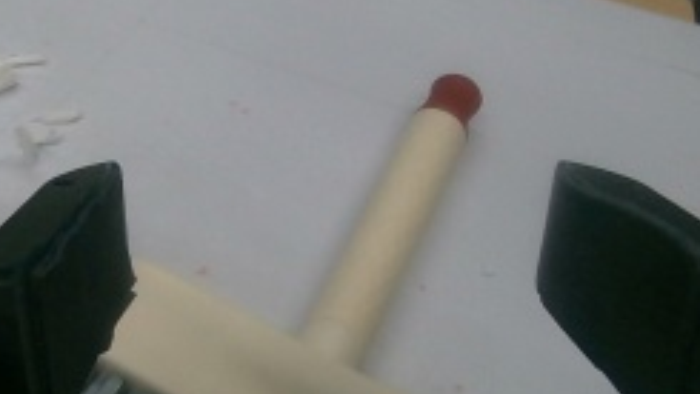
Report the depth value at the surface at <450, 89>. approximately 10 in
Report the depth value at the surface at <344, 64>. approximately 11 in
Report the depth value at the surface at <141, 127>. approximately 9 in
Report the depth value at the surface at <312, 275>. approximately 8 in
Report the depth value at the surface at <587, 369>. approximately 8 in
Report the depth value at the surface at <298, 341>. approximately 7 in
